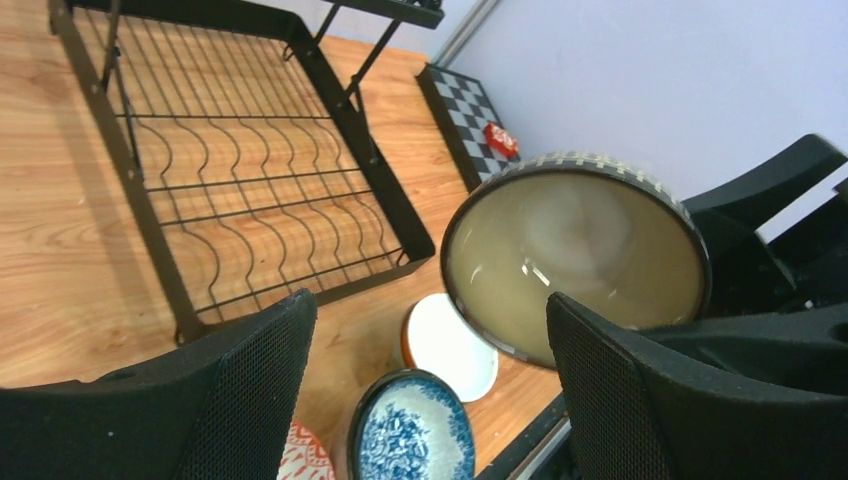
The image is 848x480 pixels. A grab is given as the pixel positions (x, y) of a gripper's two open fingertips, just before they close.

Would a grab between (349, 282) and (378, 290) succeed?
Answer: No

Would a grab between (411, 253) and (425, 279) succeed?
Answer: No

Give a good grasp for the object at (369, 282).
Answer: [[355, 272], [372, 301]]

